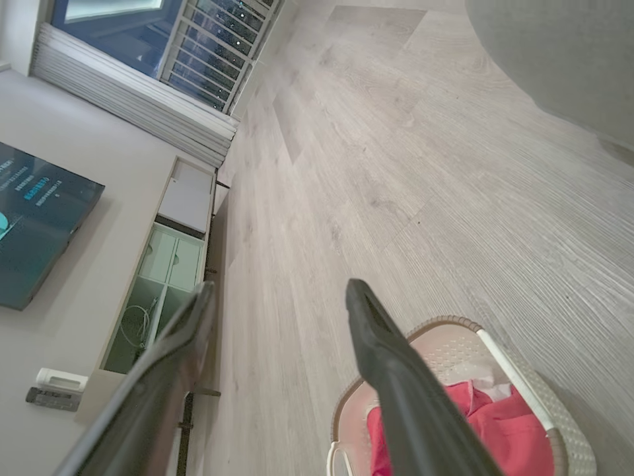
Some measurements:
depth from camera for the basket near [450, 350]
Its depth is about 49 cm.

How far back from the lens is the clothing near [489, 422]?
40 cm or so.

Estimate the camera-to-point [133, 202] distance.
The depth is 253 cm.

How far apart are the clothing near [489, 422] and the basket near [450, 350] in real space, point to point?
The distance is about 10 cm.

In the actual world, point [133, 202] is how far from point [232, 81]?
Roughly 204 cm.

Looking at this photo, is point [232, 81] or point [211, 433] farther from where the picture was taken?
That's point [232, 81].

